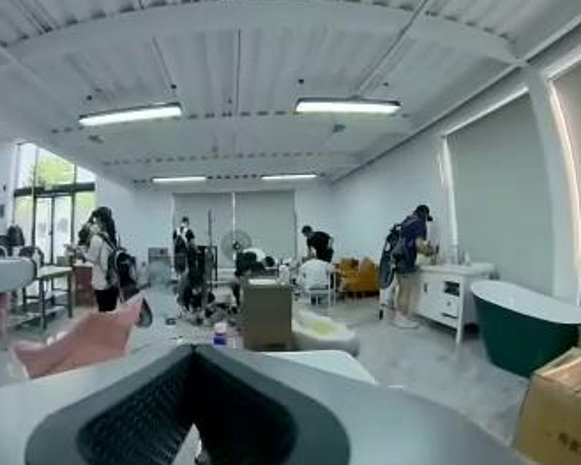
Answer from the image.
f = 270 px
[request] Tell me if the spot at 329,106 is beyond 5 m from the camera. Yes or no?
[reply] no
[request] Tell me if the spot at 25,23 is beyond 0.6 m from the camera. Yes or no?
[reply] yes
[request] Tell me if the spot at 350,198 is beyond 9 m from the camera. Yes or no?
[reply] no
[request] Tell me if the spot at 428,45 is beyond 4 m from the camera. Yes or no?
[reply] no
